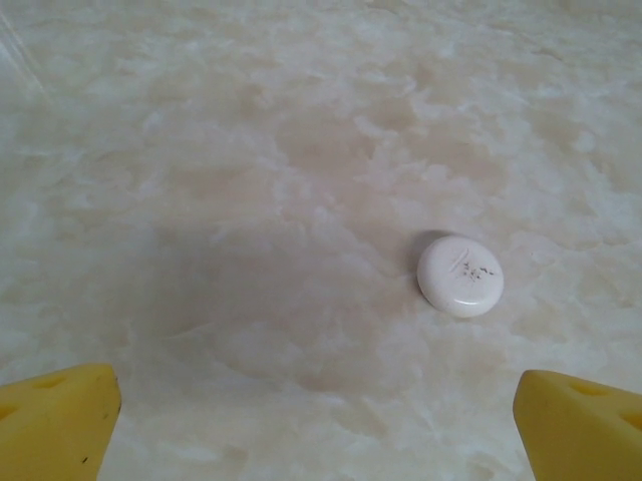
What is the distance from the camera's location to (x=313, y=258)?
24.2cm

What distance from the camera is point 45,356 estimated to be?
203 mm

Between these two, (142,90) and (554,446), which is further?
(142,90)

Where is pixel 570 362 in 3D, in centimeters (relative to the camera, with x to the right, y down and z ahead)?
(14.8, 6.9, 22.6)

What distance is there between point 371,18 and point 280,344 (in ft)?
1.007

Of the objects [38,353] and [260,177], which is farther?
[260,177]

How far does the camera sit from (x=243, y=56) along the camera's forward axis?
0.321m

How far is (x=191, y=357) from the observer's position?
8.25 inches

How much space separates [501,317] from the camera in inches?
9.25

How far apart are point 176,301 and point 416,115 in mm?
222

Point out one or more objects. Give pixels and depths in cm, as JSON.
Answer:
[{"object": "white case", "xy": [460, 276], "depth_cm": 22.2}]

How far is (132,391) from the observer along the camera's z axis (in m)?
0.199

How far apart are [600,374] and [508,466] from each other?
0.264 ft

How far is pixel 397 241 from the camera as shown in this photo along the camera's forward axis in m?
0.253

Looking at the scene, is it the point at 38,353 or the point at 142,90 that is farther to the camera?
the point at 142,90

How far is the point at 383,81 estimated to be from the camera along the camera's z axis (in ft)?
1.053

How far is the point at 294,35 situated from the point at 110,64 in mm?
151

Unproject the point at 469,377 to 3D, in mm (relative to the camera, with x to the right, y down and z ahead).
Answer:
(86, 74, 217)
